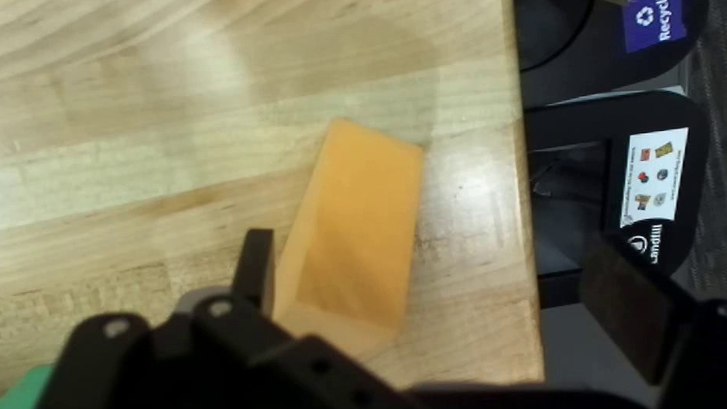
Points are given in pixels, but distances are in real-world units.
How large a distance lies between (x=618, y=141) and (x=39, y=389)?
0.730 metres

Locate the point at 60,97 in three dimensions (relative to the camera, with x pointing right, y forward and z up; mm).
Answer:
(-111, 200, 39)

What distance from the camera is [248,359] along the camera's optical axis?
9.5 centimetres

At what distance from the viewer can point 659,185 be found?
79.7 centimetres

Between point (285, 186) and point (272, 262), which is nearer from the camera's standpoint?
point (272, 262)

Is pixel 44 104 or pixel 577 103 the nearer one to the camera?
pixel 44 104

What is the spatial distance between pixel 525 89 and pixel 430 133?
54.4 cm

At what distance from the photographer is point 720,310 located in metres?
0.122

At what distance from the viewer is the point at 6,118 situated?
0.199m

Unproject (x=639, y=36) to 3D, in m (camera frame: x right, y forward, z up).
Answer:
(0.342, 0.726, 0.210)

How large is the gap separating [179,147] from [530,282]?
157 mm

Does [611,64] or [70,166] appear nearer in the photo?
[70,166]

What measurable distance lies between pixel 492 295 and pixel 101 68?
18.1cm

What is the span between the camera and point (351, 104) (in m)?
0.217

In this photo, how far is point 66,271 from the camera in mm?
221

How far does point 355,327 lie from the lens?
7.23 inches

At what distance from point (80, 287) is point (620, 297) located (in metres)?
0.194

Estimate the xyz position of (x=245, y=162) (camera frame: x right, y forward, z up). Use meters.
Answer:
(-0.046, 0.218, 0.017)

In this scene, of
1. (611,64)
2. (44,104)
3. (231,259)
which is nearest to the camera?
(44,104)

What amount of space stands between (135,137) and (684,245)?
33.11 inches

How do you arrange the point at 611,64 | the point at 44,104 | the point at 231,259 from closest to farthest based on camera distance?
1. the point at 44,104
2. the point at 231,259
3. the point at 611,64

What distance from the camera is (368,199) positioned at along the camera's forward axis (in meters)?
0.202

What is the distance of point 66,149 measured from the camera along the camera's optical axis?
206mm
